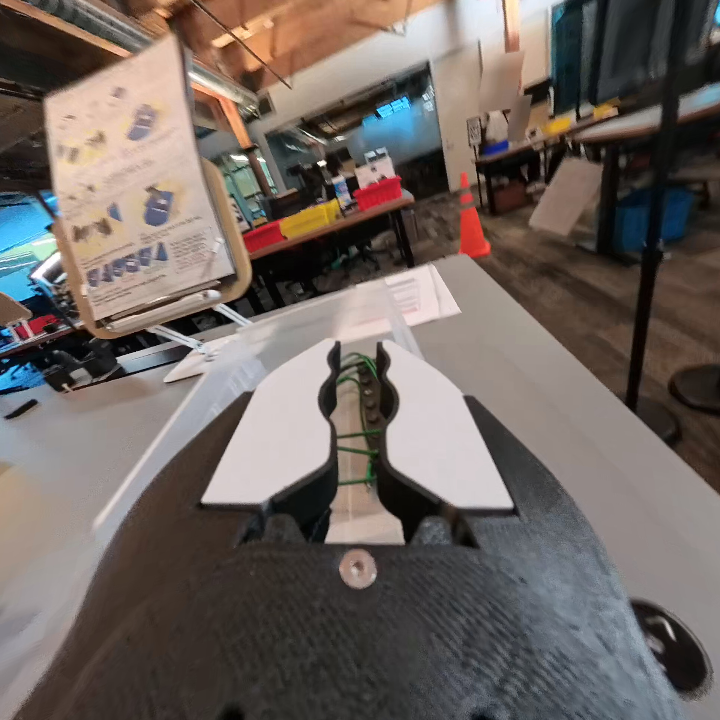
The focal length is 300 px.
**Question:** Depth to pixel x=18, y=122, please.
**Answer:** It's 460.4 cm away.

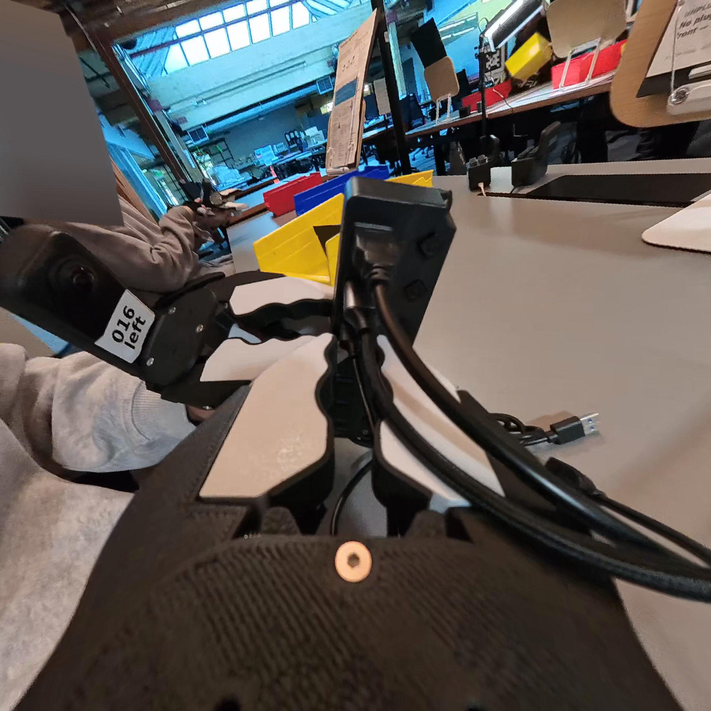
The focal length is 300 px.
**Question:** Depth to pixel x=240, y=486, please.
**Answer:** It's 6.6 cm away.

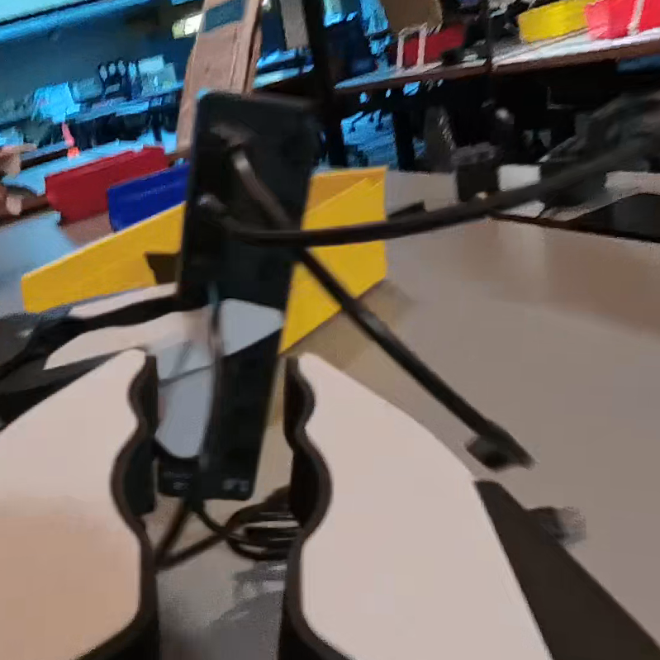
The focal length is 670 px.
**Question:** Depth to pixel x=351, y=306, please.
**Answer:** It's 23.7 cm away.

